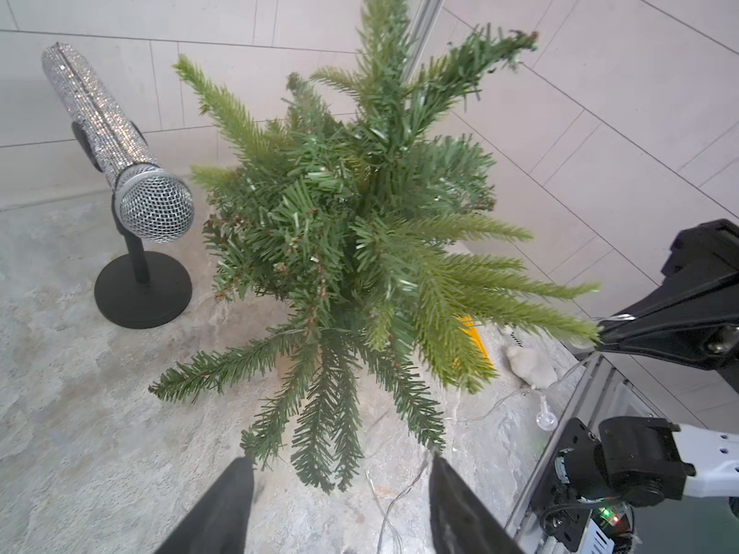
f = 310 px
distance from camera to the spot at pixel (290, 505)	32.7 centimetres
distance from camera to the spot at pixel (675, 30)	50.6 centimetres
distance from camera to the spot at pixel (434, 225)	21.5 centimetres
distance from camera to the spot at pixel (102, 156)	22.0 centimetres
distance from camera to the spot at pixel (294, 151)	21.6 centimetres
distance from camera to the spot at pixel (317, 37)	57.7 centimetres
